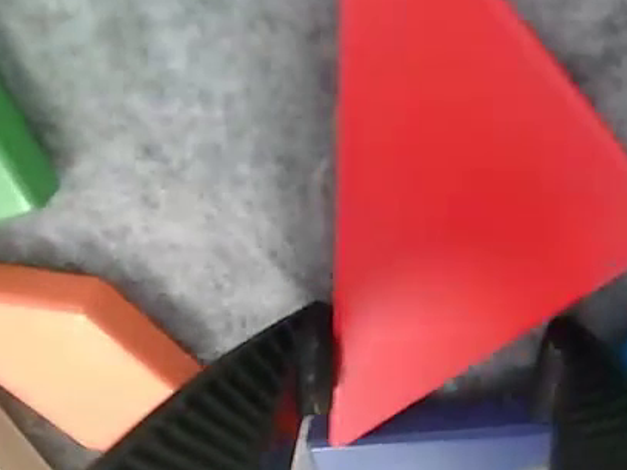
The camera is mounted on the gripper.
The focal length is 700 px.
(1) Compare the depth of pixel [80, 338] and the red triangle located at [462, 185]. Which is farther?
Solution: Pixel [80, 338] lies farther out.
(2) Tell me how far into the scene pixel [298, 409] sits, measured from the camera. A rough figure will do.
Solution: Roughly 113 millimetres from the viewpoint.
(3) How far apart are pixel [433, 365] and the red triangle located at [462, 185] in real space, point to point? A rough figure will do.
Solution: Best guess: 34 millimetres.
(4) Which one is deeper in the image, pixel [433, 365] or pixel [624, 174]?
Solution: Pixel [433, 365] is the farther one.
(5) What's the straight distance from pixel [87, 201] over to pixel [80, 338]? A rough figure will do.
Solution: roughly 24 millimetres
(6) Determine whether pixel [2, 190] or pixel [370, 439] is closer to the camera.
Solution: Pixel [2, 190] is nearer the lens.
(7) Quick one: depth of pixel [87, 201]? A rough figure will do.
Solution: 109 millimetres from the camera.
